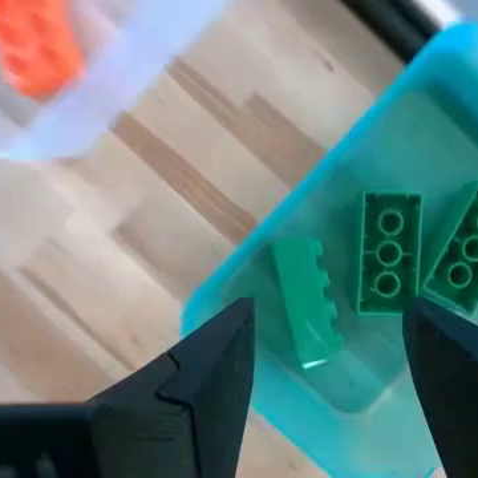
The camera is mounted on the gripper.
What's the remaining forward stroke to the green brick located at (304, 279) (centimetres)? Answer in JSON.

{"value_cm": 9.4}

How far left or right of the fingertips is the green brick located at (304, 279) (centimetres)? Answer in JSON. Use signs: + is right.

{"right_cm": -0.6}

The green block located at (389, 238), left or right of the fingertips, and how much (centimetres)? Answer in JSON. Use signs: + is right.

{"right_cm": 3.9}

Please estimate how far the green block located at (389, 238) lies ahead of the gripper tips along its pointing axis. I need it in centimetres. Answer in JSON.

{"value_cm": 11.5}

